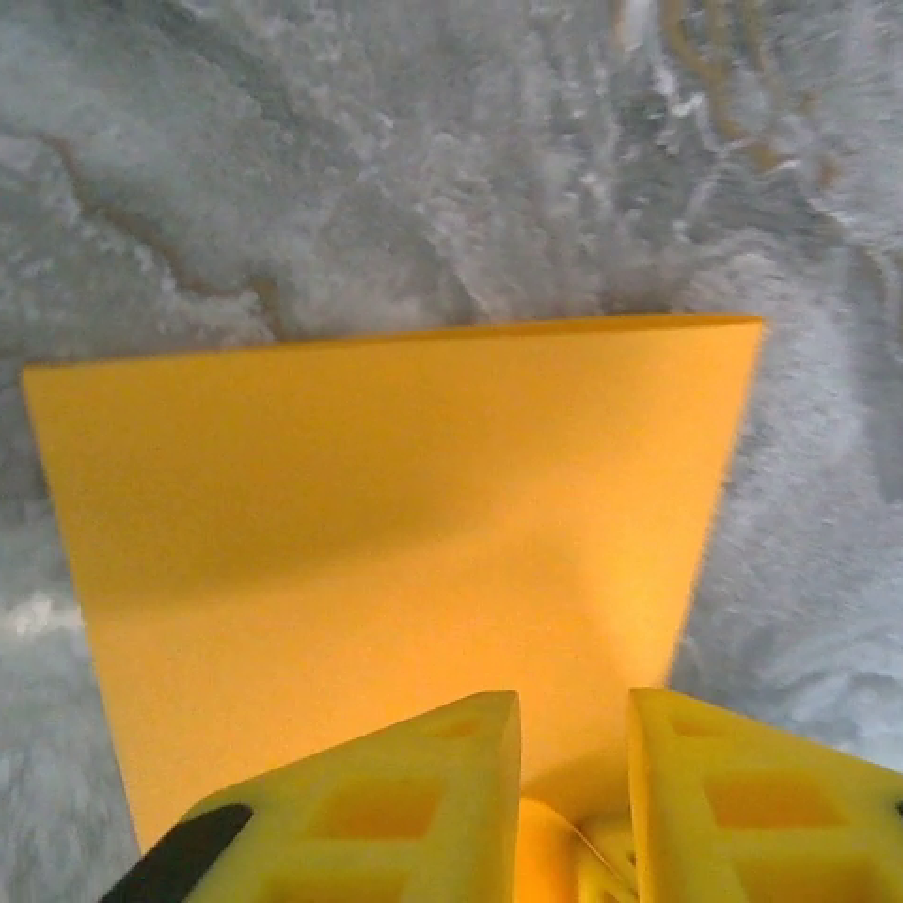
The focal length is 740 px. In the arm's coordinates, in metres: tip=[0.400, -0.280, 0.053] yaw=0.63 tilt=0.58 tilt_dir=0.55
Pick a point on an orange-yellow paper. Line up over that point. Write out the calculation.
Orange-yellow paper: at (332, 540)
Where the gripper would land: (465, 602)
Error right in the image ≈ -0.019 m
Error up in the image ≈ 0.019 m
Image right, in the arm's axes = (cos(yaw), sin(yaw)) = (cos(0.63), sin(0.63)) = (0.808, 0.589)
Image up, in the arm's axes = (-sin(yaw), cos(yaw)) = (-0.589, 0.808)
Move = error right × image right + error up × image up = -0.019 × (0.808, 0.589) + 0.019 × (-0.589, 0.808) = (-0.027, 0.004) m
Goal = tip + move = (0.400, -0.280) + (-0.027, 0.004) = (0.373, -0.276) m
Length of the move = √((-0.027)² + 0.004²) = 0.027 m
Lined up to begin with (within 0.02 m)? 0.027 ≥ 0.02, so no
